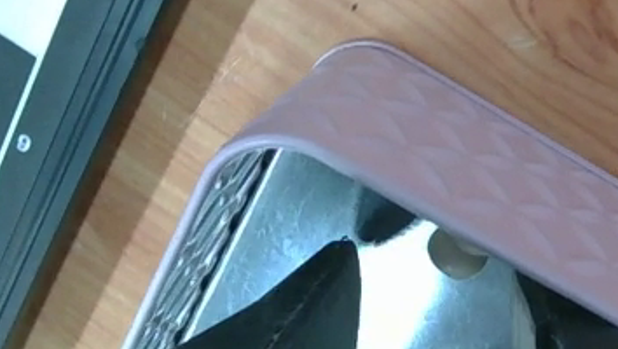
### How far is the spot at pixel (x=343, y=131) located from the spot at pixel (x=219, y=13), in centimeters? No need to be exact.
~6 centimeters

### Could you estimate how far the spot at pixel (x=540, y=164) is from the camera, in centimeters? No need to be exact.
~12 centimeters

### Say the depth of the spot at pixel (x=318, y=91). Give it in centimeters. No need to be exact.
~11 centimeters

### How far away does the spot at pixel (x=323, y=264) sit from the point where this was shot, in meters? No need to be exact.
~0.13 meters

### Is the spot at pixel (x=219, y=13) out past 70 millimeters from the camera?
yep

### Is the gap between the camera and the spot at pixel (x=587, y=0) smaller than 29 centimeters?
yep

